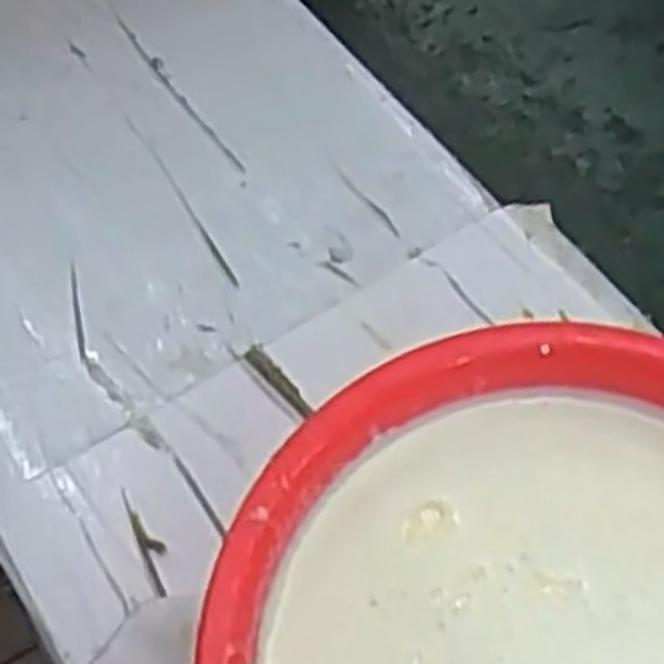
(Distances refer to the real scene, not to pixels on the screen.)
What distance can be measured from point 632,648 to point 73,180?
30.8 cm

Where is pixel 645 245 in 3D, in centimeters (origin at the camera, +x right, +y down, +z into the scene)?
(14.2, -3.9, 51.7)

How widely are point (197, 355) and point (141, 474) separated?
0.171ft

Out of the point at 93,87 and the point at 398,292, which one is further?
the point at 93,87

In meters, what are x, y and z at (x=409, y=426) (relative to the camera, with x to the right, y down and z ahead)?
(0.024, 0.030, 0.369)

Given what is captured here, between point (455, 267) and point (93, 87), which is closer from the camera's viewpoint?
point (455, 267)

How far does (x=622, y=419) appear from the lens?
0.36 meters

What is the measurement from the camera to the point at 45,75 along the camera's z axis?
54.8 cm

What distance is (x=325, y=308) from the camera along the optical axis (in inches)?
18.27

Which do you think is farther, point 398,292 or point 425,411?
point 398,292

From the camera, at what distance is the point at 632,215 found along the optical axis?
0.53 meters

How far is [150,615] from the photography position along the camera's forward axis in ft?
1.29

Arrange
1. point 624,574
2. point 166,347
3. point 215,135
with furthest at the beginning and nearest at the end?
point 215,135, point 166,347, point 624,574

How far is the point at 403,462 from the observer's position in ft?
1.20

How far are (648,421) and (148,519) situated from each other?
0.18 metres

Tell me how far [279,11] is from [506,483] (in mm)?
294

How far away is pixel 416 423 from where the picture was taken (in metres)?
0.37

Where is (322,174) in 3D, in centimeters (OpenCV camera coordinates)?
(-0.4, -6.8, 50.0)

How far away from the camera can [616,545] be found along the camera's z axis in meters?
0.35

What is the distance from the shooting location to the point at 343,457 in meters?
0.36

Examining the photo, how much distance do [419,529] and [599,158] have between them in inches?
10.27

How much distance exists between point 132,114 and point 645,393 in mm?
279

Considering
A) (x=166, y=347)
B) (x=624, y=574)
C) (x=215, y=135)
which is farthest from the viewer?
(x=215, y=135)
